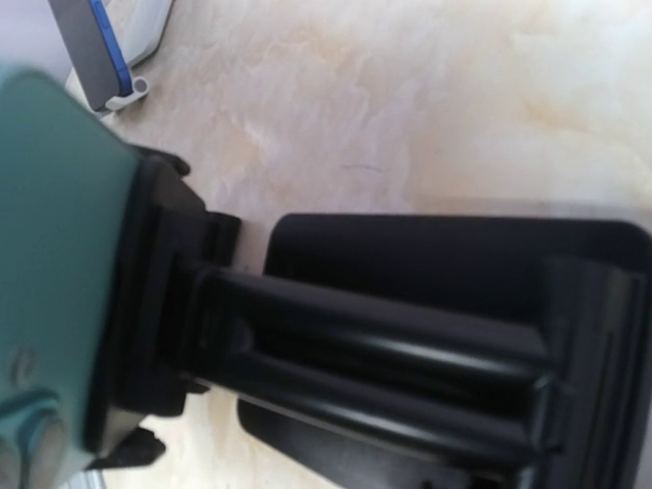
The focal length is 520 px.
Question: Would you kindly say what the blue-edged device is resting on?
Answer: The blue-edged device is resting on a light-coloured holder.

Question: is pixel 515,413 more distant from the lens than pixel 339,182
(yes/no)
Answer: No.

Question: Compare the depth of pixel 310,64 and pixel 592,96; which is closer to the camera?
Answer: Pixel 592,96.

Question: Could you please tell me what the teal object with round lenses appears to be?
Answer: A phone

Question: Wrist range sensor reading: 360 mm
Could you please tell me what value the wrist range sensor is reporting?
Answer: The wrist range sensor is reporting 360 mm.

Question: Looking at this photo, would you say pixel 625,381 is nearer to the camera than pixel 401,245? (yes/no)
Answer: Yes.

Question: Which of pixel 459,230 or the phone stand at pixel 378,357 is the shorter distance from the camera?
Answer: The phone stand at pixel 378,357.

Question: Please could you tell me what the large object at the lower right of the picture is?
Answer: A black stand with a flat base

